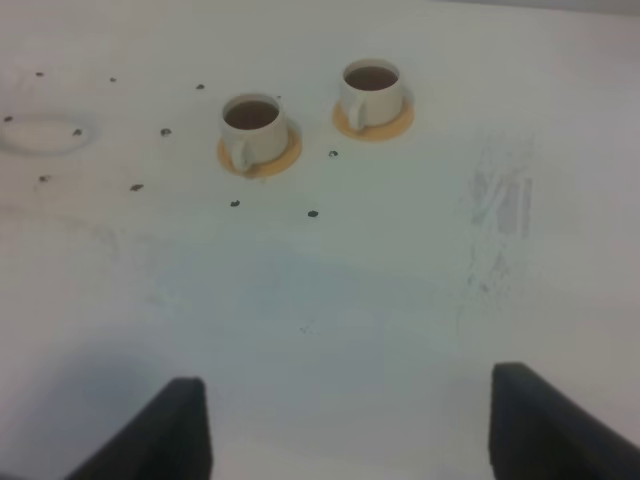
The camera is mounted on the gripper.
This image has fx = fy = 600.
Estimate depth: the spot at (218, 202). Report lengths in centimetres. Round it. -> Roughly 50 centimeters
So how far away from us is the spot at (326, 136) in this picture? Report lengths in centimetres. Round it. -> Roughly 55 centimeters
Tell me the distance between the camera and the spot at (98, 101). Report lengths in centimetres. Round it. -> Roughly 61 centimeters
Pick the farther one: the spot at (91, 158) or the spot at (335, 297). -> The spot at (91, 158)
Less than 30 centimeters between the lens and the spot at (104, 366)? Reply YES or NO. -> NO
The spot at (600, 308) — depth? Report lengths in centimetres. Round it. -> Roughly 40 centimeters
